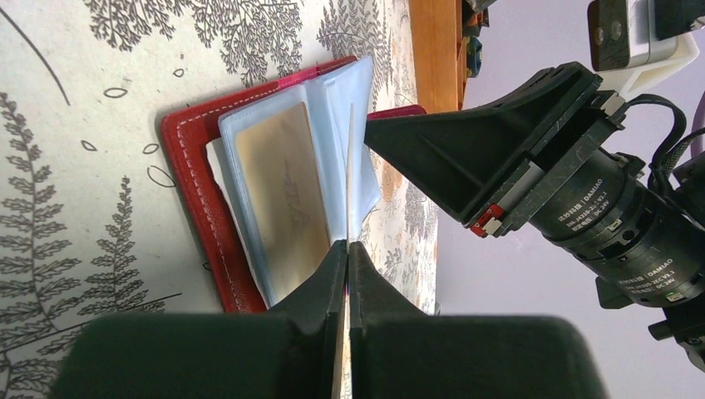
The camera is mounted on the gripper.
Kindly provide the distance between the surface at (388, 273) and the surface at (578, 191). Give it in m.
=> 0.186 metres.
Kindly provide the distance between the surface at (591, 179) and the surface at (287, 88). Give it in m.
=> 0.165 metres.
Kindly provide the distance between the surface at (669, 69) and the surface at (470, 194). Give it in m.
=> 0.121 metres.
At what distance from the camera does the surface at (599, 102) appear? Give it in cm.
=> 17.4 centimetres.
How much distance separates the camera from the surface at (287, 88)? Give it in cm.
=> 14.7 centimetres.
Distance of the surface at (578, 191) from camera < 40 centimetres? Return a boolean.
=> True
